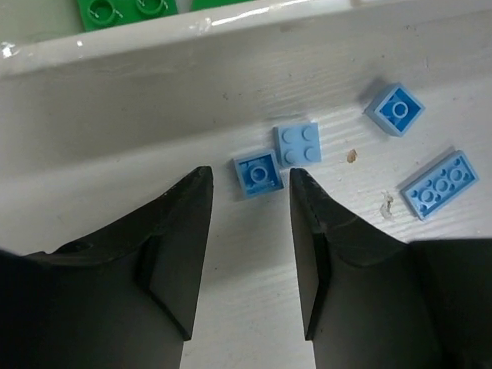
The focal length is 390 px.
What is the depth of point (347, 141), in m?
0.17
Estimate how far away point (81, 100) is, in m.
0.15
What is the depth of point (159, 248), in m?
0.08
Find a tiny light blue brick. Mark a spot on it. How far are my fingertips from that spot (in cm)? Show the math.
Where the fingertips would meet: pixel (255, 177), depth ≈ 14.9 cm
Tiny light blue brick: pixel (256, 169), depth ≈ 15.4 cm
Ahead = object depth − fingertip depth = 15.4 − 14.9 = 0.5 cm
Right of the fingertips ≈ 0.0 cm
Down from the fingertips ≈ -0.3 cm
Total distance = √(ahead² + right² + down²) = √(0.5² + 0.0² + (-0.3)²) = 0.6 cm
